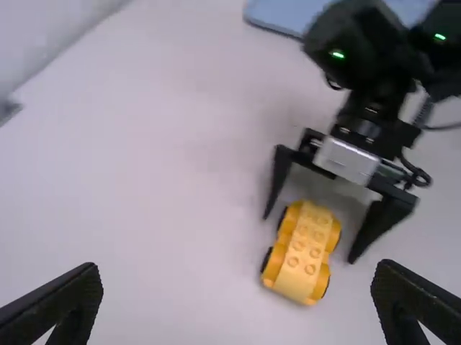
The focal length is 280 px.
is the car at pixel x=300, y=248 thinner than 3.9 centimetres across nope
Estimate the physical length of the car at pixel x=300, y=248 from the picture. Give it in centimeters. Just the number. 9.5
